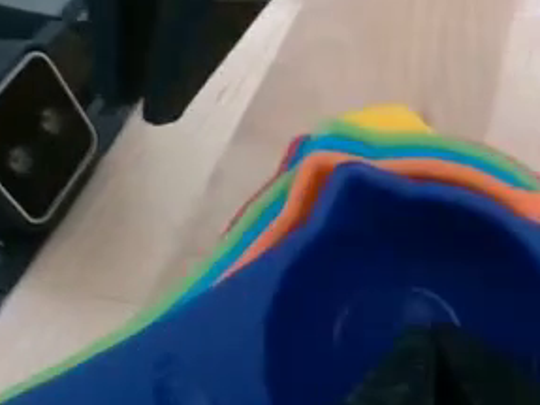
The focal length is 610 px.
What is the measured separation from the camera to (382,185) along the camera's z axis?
0.353 feet

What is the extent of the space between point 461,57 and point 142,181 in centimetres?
14.2

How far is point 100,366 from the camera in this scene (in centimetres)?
10.6

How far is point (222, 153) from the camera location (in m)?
0.241

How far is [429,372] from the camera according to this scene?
8.1 centimetres

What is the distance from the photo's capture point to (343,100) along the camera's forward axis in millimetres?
250

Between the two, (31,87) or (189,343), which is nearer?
(189,343)

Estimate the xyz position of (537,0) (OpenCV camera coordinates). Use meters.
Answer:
(0.125, -0.094, 0.273)

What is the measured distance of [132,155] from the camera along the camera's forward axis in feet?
0.807

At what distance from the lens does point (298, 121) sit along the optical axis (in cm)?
24.6

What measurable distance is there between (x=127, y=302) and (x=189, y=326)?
0.342 feet

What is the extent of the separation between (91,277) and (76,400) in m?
0.112

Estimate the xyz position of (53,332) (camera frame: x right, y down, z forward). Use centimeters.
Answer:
(-6.7, 4.1, 20.2)

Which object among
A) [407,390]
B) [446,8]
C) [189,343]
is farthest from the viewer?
[446,8]

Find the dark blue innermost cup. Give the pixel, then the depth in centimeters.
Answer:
[347,307], 11.4 centimeters

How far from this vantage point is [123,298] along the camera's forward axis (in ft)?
0.676

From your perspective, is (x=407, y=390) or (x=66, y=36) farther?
(x=66, y=36)

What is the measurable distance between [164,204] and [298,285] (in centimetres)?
12.8
